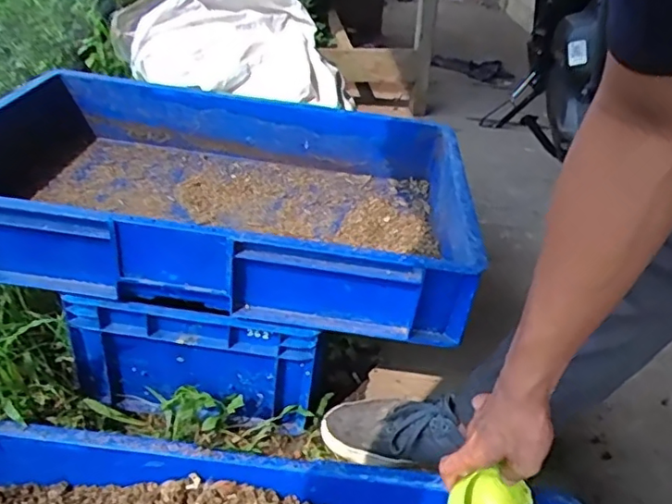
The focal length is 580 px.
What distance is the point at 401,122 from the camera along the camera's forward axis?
1.003 meters

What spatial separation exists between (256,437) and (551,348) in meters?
0.459

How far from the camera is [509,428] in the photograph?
19.10 inches

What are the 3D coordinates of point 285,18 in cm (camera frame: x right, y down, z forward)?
(-13.7, -62.9, 159.7)

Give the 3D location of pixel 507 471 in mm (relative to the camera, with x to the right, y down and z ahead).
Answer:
(160, 205, 540)

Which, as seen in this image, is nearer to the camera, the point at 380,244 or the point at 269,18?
the point at 380,244

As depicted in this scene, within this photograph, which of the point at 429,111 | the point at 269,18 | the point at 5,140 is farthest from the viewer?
the point at 429,111

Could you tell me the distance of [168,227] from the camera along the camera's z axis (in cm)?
63.5

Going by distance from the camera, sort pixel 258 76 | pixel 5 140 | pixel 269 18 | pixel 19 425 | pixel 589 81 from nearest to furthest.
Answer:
pixel 19 425 → pixel 5 140 → pixel 589 81 → pixel 258 76 → pixel 269 18

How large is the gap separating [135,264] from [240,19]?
972mm

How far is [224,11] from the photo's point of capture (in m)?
1.420

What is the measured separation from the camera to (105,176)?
941 millimetres

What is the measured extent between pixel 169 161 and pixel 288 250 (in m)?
0.467

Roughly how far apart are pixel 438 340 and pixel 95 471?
414 mm

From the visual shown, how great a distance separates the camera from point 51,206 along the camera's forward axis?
0.632 metres

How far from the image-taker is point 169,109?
1004 millimetres

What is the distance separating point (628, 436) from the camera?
2.769ft

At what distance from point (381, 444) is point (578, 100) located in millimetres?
806

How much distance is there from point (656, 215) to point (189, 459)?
1.606ft

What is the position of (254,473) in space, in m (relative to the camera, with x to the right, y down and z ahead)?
(-0.087, 0.235, 0.607)

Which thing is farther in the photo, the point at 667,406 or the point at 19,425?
the point at 667,406

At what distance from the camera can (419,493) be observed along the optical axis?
60.4 cm

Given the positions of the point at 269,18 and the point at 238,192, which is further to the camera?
the point at 269,18
